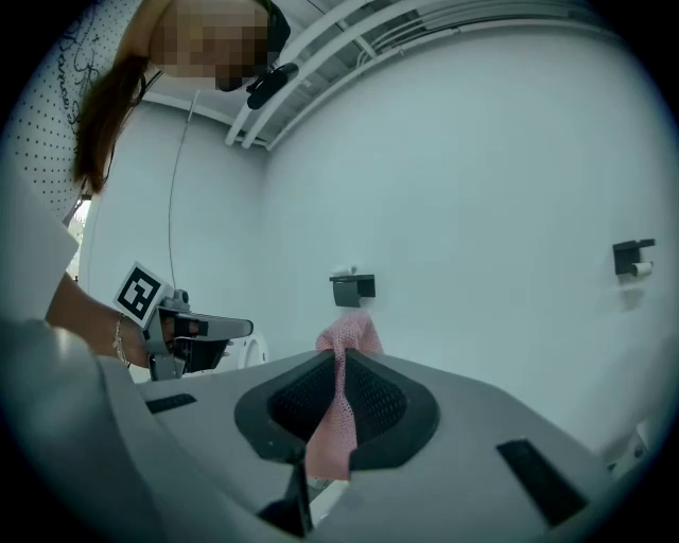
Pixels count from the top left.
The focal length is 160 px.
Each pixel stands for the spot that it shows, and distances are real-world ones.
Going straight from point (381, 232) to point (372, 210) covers 121 millimetres.
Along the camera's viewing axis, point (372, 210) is 717 millimetres out.
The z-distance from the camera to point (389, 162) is 664 millimetres.
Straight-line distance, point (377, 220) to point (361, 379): 704 millimetres.
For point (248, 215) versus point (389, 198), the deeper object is point (248, 215).
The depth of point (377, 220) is 703 millimetres.
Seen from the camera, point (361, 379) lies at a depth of 81 millimetres.
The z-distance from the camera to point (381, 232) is 689 millimetres.
